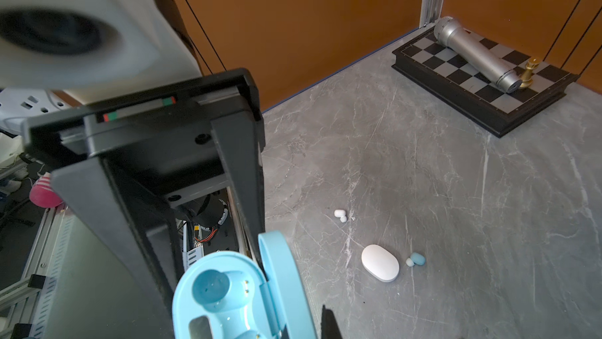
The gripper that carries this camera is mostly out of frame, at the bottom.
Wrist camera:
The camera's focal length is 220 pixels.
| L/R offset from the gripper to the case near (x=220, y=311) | left by 39 mm |
